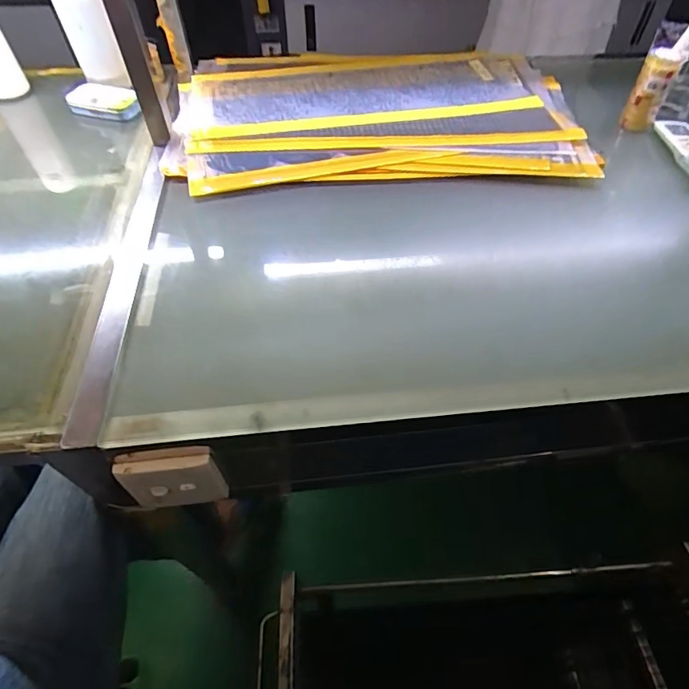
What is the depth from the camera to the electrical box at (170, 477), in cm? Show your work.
Opposite edges: (117, 481), (220, 470)
True size parallel to the image plane: about 10.2 cm
Size in pixels = sqrt((220 - 117)^2 + (481 - 470)^2) = 104 px
Focal length: about 450 px
Depth = focal length * true size / size in pixels = 450 * 10.2 / 104 = 44.1 cm
